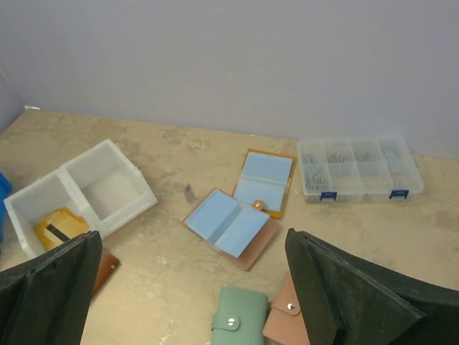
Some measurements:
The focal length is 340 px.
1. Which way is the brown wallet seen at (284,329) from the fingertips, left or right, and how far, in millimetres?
right: 125 millimetres
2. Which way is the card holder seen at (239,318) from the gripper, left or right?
right
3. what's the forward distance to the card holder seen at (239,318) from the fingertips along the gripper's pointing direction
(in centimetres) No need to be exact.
about 13 centimetres
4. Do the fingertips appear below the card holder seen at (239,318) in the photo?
no
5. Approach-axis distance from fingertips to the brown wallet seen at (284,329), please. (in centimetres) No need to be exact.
about 11 centimetres
